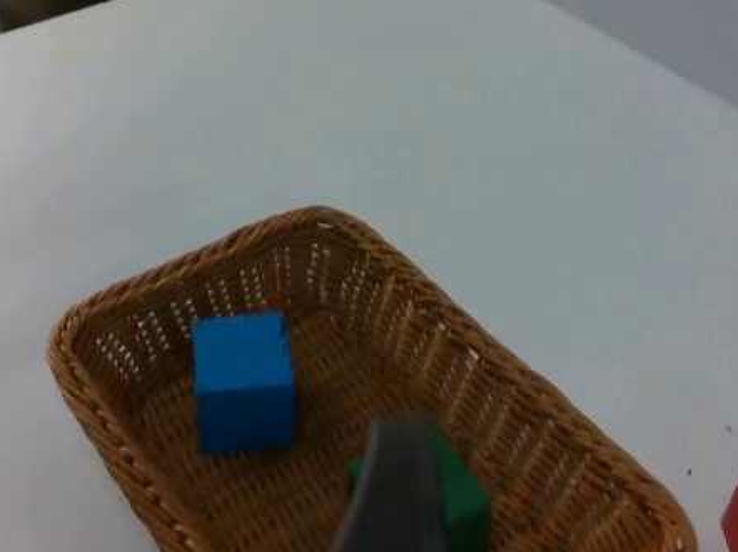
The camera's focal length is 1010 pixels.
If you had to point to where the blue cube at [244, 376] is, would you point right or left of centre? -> left
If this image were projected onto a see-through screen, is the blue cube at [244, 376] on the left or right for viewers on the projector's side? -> left
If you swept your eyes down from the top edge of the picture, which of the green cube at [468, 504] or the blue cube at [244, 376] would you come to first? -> the blue cube
